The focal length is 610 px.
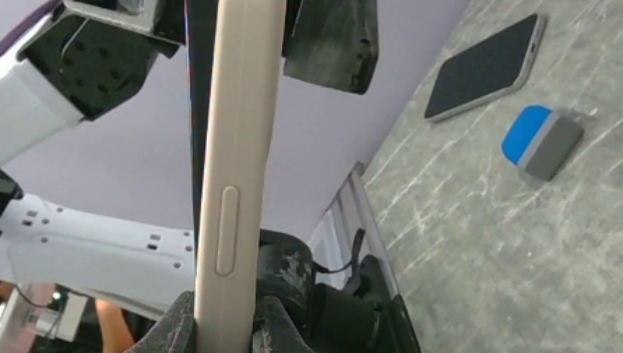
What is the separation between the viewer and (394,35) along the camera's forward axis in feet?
2.399

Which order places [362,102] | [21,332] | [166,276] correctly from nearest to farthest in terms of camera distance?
[166,276], [362,102], [21,332]

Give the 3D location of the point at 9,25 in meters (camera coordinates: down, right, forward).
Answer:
(-0.182, -0.366, 0.717)

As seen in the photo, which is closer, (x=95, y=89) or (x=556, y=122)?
(x=95, y=89)

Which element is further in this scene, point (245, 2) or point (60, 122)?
point (60, 122)

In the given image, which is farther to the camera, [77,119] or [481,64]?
[481,64]

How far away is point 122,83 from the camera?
1.128 ft

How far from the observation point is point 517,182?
1.516 feet

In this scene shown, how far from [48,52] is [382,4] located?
1.501ft

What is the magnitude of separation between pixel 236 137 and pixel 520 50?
1.536 feet

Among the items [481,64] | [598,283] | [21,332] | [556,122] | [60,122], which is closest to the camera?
[598,283]

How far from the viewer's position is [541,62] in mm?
509

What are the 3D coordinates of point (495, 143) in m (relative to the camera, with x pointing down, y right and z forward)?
(-0.026, 0.149, 0.518)

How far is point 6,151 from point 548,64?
0.409 metres

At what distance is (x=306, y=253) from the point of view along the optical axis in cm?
50.8

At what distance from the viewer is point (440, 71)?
66.2cm

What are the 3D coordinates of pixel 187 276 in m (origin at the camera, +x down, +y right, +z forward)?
(0.081, -0.100, 0.477)

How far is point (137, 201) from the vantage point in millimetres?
793

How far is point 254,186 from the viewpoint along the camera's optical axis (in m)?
0.116

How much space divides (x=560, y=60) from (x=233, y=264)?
433 millimetres

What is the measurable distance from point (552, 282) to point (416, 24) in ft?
1.382

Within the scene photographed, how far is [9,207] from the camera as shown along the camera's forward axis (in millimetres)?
479

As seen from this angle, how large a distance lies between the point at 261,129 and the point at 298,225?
72.1 cm
